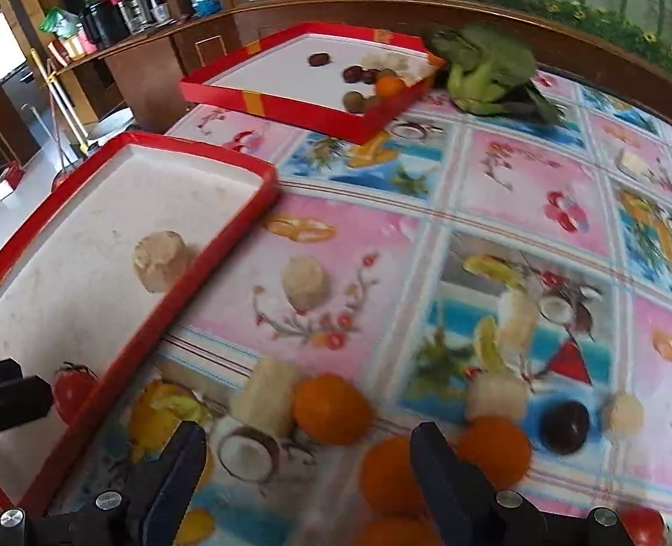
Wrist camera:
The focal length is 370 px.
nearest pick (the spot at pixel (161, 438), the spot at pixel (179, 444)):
spot at pixel (179, 444)
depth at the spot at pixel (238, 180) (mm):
283
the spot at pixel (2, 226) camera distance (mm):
1798
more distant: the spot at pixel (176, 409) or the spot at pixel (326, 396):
spot at pixel (176, 409)
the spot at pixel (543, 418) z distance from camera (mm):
160
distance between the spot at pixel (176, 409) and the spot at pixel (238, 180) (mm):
185
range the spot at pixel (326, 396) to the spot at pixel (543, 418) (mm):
118
